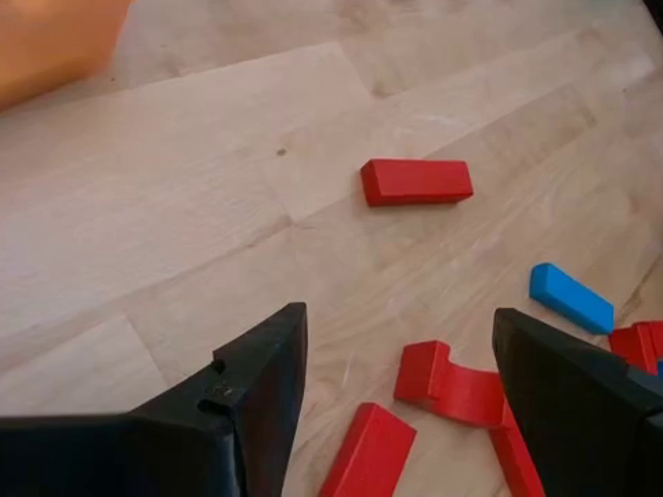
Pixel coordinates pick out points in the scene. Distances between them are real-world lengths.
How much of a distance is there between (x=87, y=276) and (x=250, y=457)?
0.515 feet

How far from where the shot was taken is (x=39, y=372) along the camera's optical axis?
177mm

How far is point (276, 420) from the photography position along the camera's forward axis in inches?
3.13

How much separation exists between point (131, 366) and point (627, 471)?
0.597 ft

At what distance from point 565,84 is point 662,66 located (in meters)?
0.256

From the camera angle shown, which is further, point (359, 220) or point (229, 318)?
point (359, 220)

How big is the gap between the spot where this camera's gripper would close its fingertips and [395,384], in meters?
0.146

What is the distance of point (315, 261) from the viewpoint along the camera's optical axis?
0.242 meters

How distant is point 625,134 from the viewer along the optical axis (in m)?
0.448

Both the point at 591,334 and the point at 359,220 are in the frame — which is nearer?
the point at 359,220

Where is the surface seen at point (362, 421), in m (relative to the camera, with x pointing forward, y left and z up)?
(0.218, -0.016, -0.085)

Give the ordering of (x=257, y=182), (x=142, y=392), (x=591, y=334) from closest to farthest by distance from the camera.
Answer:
(x=142, y=392), (x=257, y=182), (x=591, y=334)

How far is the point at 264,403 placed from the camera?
0.235 ft

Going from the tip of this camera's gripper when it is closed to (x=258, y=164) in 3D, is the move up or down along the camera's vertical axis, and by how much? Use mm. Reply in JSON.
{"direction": "up", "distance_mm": 65}

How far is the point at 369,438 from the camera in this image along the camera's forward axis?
21.3cm

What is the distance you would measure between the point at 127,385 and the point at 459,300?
19.0 cm

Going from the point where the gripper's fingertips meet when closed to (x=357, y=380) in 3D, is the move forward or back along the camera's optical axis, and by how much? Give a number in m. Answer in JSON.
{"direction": "forward", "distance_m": 0.125}

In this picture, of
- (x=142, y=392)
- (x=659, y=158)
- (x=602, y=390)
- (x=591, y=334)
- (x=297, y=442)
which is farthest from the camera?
(x=659, y=158)

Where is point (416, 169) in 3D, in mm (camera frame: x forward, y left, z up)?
(275, -53, 49)

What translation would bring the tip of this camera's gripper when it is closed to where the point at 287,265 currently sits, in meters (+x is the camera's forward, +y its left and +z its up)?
(0.127, 0.040, 0.011)

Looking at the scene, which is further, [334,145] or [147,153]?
[334,145]

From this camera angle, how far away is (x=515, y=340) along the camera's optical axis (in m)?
0.091

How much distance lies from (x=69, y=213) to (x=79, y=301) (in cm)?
3.9

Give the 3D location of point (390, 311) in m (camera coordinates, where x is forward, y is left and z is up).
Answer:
(0.255, -0.034, -0.036)

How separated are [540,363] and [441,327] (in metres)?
0.190

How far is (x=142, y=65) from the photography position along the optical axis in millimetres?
231

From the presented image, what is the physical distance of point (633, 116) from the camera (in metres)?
0.471
